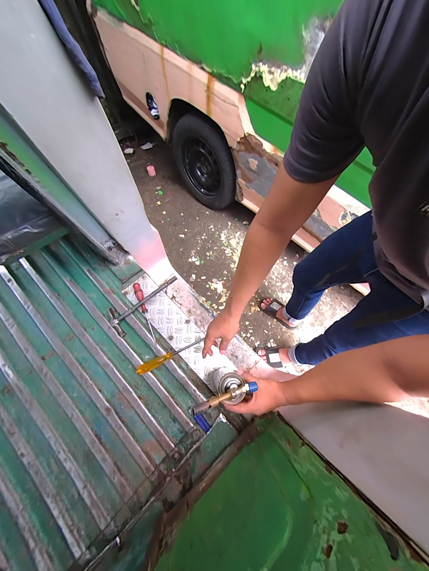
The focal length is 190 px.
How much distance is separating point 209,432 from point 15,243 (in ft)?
2.235

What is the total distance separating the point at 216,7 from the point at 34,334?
119.8 cm

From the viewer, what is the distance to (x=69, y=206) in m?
0.462

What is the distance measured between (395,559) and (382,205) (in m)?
0.341

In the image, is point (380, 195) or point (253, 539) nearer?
point (380, 195)

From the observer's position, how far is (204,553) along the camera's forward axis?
30.4cm

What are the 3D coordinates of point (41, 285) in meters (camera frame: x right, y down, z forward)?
(-0.588, -0.001, 0.648)

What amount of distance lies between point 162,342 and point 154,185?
1.392 m

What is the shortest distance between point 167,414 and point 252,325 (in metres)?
0.702

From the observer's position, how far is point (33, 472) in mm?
490

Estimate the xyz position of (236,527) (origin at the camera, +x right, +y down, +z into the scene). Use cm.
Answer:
(3.5, 38.1, 30.0)

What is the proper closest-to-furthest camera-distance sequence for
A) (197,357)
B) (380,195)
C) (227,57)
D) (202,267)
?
(380,195)
(197,357)
(227,57)
(202,267)

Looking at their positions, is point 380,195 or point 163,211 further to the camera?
point 163,211

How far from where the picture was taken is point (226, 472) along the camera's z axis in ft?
1.410

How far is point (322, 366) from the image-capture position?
38.7cm

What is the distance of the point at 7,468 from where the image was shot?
0.497 meters

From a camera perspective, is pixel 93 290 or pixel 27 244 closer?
pixel 27 244

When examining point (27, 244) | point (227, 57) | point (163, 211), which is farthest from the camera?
point (163, 211)

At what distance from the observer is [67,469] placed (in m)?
0.494

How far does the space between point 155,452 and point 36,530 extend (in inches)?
11.78

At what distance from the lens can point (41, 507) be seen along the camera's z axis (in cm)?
47.7

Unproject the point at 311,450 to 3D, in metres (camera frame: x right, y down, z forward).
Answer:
(0.160, 0.274, 0.316)

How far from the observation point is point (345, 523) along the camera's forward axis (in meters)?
0.205
